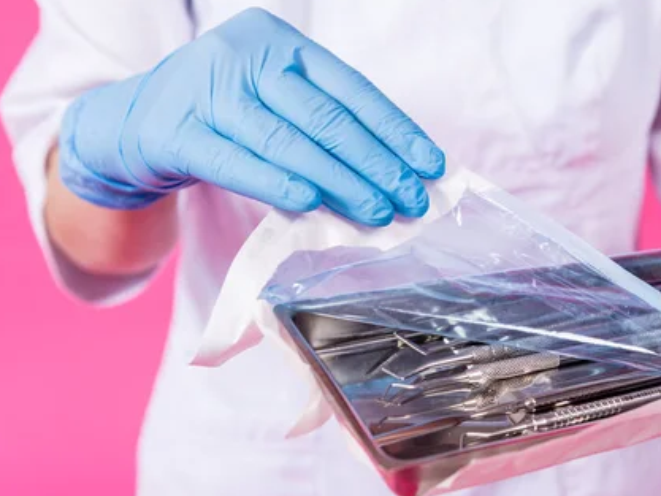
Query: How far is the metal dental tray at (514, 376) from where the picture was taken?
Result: 65.3 cm
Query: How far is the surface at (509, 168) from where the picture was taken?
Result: 75.8 cm
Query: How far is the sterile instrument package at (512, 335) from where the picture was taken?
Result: 67.1 cm
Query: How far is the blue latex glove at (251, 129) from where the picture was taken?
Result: 65.7 cm
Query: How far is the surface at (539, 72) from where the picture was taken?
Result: 74.5 cm
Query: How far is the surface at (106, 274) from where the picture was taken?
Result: 77.8 cm
